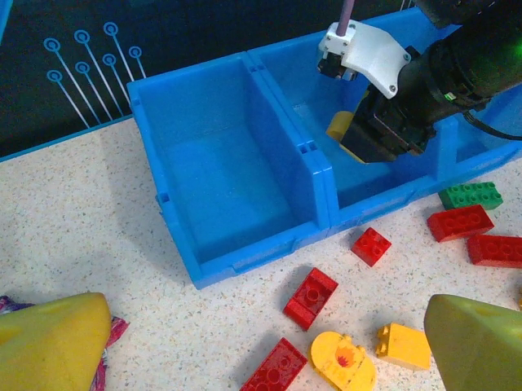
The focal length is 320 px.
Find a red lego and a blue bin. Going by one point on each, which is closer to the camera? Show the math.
Red lego: pixel (318, 287), depth ≈ 34.4 cm
Blue bin: pixel (238, 179), depth ≈ 43.2 cm
Comparison: 34.4 < 43.2
Closer to the camera: red lego
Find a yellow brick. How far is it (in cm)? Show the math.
Position in the image: (403, 346)
Edge pixels: (399, 364), (410, 329)
Size in pixels = √((410 − 399)² + (364 − 329)²) = 37 px
Actual size ≈ 3.5 cm
Depth = focal length × actual size / size in pixels = 320 × 3.5 / 37 = 30.3 cm
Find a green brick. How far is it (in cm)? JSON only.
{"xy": [468, 195], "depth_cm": 39.6}
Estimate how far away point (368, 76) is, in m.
0.266
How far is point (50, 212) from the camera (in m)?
0.413
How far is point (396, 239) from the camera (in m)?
0.387
